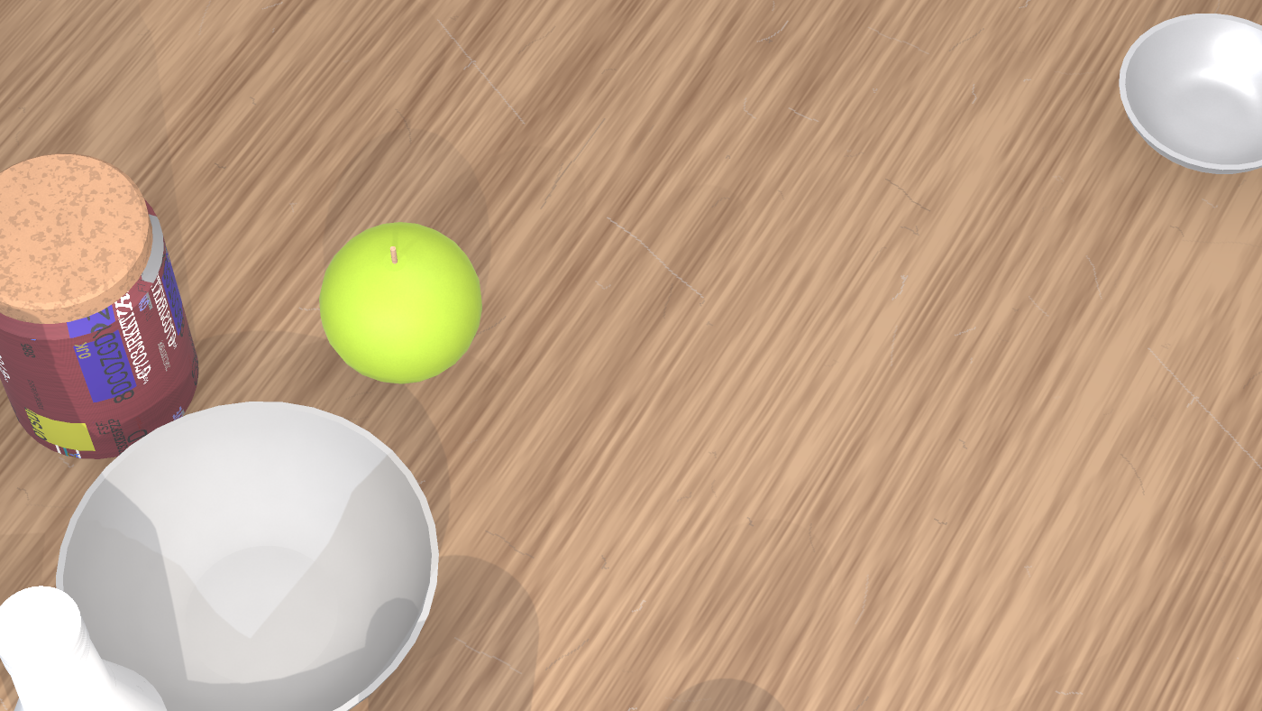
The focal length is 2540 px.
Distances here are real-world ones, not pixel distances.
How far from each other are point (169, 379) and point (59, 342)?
76 mm

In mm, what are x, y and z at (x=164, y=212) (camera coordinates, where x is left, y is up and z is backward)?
(225, 69, -1224)

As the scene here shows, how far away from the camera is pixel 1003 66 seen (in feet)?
4.164

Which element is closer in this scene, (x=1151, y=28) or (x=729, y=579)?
(x=729, y=579)

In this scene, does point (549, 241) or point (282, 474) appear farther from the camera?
point (549, 241)

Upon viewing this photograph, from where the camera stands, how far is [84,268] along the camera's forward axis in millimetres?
1054

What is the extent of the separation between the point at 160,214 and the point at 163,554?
19.1 centimetres

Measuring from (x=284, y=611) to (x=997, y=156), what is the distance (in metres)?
0.412

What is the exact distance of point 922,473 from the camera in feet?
3.763

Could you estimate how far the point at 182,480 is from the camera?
1.117m

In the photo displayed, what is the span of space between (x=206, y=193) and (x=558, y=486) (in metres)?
0.237

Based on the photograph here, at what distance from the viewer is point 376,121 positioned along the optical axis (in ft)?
4.110

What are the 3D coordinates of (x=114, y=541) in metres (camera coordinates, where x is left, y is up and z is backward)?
(0.224, -0.081, -1.099)

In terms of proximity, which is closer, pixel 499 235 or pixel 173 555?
pixel 173 555

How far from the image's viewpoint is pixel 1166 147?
1209 mm

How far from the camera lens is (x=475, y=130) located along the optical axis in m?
1.249

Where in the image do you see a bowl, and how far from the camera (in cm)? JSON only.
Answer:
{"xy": [1198, 91], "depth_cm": 125.5}

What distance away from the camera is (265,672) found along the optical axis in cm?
109.2
